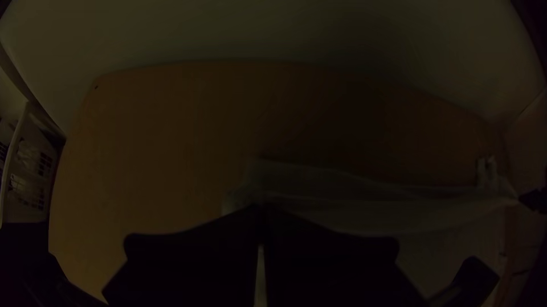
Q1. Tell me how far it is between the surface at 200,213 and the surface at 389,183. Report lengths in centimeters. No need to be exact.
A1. about 18 centimeters

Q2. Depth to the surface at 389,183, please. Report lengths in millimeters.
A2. about 163 millimeters

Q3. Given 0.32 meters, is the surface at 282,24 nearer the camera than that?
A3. yes

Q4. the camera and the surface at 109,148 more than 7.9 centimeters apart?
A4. yes

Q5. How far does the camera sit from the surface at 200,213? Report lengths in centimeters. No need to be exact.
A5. about 17 centimeters

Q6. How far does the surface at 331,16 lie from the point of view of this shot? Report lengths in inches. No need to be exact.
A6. about 8 inches

